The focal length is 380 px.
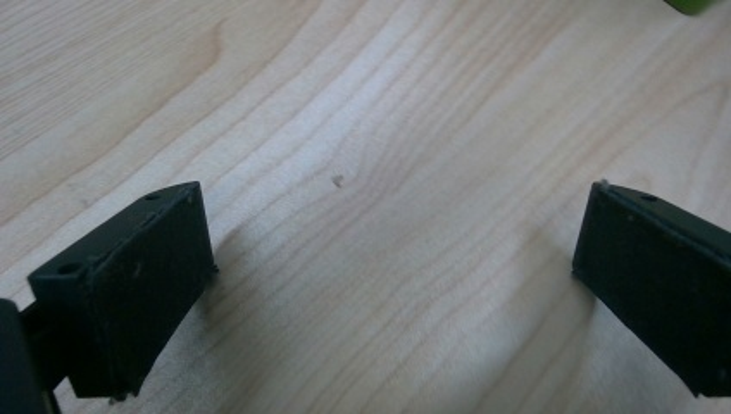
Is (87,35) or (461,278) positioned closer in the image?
(461,278)

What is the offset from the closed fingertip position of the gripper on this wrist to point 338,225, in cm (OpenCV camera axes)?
(-1.8, -0.2, 0.0)

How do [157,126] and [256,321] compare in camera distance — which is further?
[157,126]

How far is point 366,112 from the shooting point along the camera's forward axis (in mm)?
128

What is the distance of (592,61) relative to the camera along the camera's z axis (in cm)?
13.7

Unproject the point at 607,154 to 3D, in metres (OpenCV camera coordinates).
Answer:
(0.080, -0.018, 0.123)

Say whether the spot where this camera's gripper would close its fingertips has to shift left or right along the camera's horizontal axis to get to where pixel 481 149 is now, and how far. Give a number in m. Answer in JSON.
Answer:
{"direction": "right", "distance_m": 0.029}

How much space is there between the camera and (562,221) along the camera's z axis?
115 millimetres

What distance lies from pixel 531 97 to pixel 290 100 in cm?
8.5

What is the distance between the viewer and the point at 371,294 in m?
0.11

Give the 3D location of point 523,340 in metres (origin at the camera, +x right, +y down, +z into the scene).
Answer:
(0.043, 0.036, 0.102)

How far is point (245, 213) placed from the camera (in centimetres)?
11.5

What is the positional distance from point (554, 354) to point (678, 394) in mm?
30

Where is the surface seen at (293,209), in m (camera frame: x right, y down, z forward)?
(-0.022, 0.001, 0.116)

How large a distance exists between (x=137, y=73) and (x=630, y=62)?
181mm

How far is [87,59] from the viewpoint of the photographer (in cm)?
13.7

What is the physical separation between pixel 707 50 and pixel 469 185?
0.11 meters

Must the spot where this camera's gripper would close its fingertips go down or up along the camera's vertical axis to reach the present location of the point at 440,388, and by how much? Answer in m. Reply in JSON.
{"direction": "down", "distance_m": 0.040}

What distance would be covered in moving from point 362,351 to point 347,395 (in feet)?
0.04

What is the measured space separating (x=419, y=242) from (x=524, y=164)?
0.04m

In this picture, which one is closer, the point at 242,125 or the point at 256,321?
the point at 256,321

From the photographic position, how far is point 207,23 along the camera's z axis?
0.470 ft

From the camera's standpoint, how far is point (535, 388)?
9.8 cm

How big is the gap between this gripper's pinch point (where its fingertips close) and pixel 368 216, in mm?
10

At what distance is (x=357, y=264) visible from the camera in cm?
10.9
